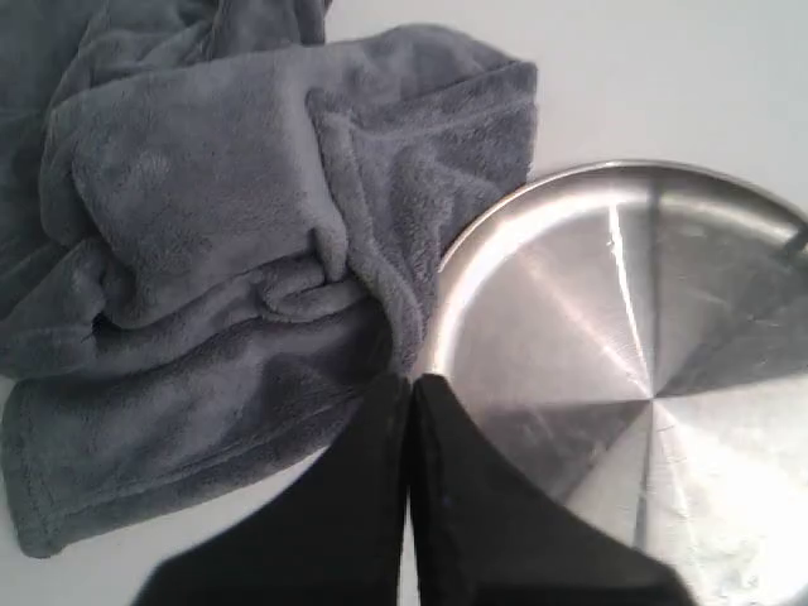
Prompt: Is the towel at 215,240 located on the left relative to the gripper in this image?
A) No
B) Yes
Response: B

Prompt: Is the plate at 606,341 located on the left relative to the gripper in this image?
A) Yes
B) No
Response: B

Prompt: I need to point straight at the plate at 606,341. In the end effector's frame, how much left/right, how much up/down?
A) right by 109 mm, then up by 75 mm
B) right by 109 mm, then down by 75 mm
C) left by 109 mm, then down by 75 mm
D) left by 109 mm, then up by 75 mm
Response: B

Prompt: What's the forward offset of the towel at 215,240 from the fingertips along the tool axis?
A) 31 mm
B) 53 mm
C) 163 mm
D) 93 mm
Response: C

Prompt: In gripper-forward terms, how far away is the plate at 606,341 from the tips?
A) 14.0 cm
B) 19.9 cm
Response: B

